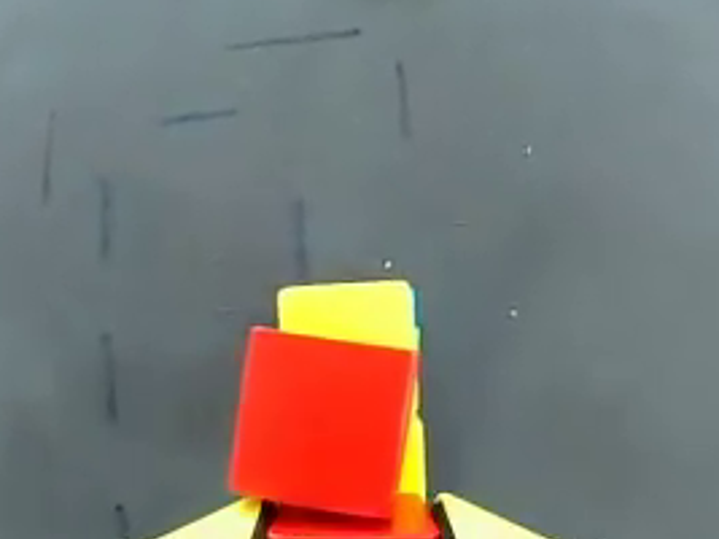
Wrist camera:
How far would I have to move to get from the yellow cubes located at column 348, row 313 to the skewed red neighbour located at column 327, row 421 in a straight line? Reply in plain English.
Straight line: 3.9 cm.

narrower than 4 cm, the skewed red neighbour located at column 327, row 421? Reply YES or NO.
YES

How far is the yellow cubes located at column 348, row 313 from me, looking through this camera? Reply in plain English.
It's roughly 13.1 cm from the lens.

